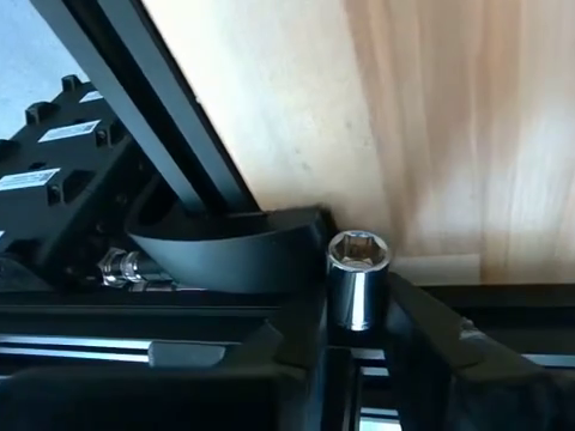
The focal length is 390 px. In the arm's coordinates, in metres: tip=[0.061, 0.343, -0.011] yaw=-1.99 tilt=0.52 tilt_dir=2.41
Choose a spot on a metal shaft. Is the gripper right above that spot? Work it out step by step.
Metal shaft: at (358, 250)
Going straight down, the gripper lands at: (354, 281)
Gap right in the image ≈ 0.000 m
Gap up in the image ≈ 0.015 m
Image right, in the arm's axes = (cos(yaw), sin(yaw)) = (cos(-1.99), sin(-1.99)) = (-0.407, -0.913)
Image up, in the arm's axes = (-sin(yaw), cos(yaw)) = (0.913, -0.407)
Move = gap right × image right + gap up × image up = 0.000 × (-0.407, -0.913) + 0.015 × (0.913, -0.407) = (0.014, -0.006) m
Target = tip + move = (0.061, 0.343) + (0.014, -0.006) = (0.075, 0.337) m
Distance to move = √(0.014² + (-0.006)²) = 0.015 m
Lined up (within 0.02 m)? 0.015 < 0.02, so yes
